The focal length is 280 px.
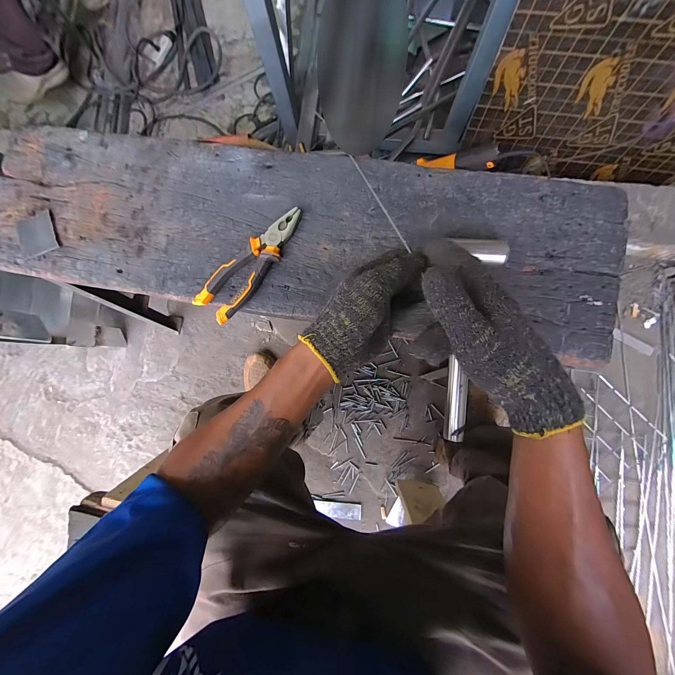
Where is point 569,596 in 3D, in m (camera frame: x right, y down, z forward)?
(0.174, 0.194, 0.213)

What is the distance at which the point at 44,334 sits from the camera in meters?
0.648

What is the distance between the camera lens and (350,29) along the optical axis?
0.928 metres

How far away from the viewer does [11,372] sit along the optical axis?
2.870 feet

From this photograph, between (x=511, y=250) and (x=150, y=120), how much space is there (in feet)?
5.122

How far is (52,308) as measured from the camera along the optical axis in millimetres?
858

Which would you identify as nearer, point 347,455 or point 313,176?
point 313,176

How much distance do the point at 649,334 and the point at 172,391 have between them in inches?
51.41

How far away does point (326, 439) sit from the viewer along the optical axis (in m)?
0.787

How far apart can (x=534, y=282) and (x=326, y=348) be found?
0.316 m

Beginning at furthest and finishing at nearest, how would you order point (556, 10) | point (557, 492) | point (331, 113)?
point (331, 113) → point (556, 10) → point (557, 492)

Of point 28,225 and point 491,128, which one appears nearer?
point 28,225

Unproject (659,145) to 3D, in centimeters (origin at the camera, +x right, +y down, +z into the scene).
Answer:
(74.0, -44.1, 65.3)

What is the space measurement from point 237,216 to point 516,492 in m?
0.476

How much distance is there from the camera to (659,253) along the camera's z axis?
70.1cm

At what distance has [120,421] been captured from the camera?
837 mm

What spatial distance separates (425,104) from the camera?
88.3 centimetres

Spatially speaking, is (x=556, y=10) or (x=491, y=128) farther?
(x=491, y=128)

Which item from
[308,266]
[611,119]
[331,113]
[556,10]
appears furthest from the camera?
[331,113]

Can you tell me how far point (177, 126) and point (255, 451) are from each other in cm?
148.8

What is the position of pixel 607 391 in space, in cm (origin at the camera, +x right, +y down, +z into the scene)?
(68.9, 13.7, 72.5)

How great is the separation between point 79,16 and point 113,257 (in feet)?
5.631

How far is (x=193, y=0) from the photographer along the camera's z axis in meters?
1.237
